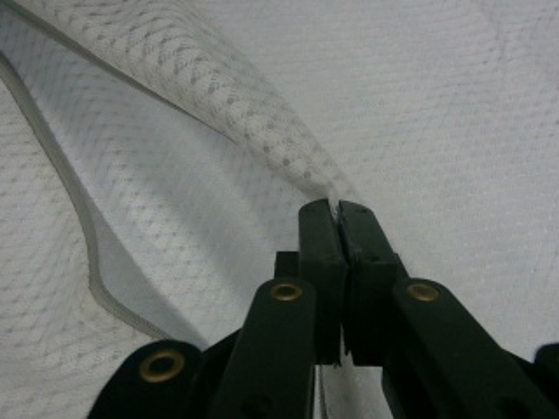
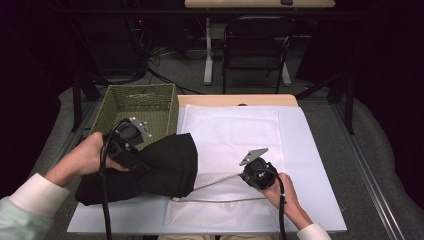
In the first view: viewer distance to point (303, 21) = 194 millimeters.
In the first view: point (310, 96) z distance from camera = 183 millimeters.
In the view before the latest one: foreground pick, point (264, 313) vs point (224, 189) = Point (264, 313).
